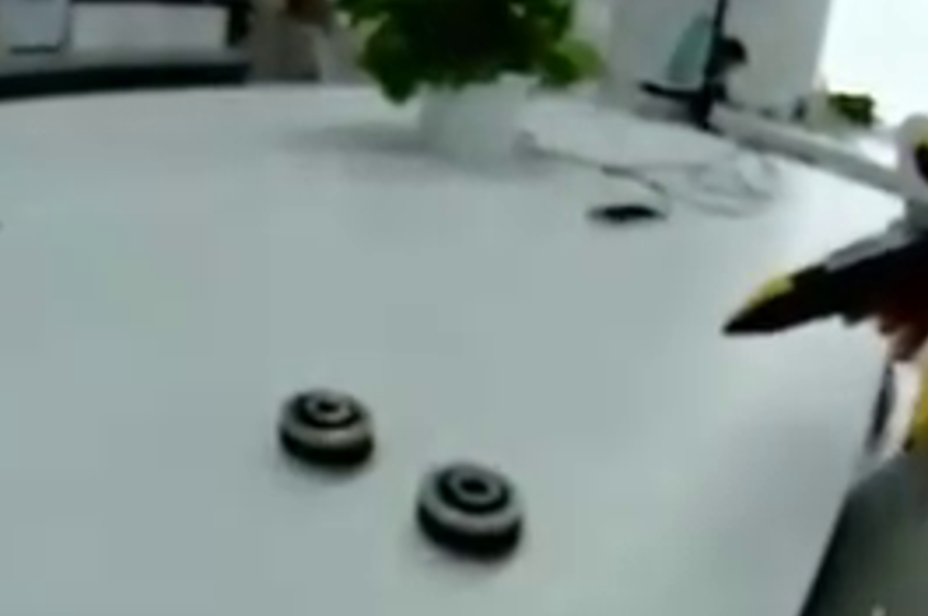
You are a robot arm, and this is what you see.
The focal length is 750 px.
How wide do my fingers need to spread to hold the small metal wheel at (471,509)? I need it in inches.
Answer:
1.6 in or so.
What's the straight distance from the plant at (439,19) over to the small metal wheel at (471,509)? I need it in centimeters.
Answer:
Around 75.7 cm.
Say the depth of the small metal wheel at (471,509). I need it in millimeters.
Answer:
The depth is 280 mm.
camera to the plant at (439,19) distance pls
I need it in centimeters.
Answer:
It's roughly 88.6 cm from the lens.
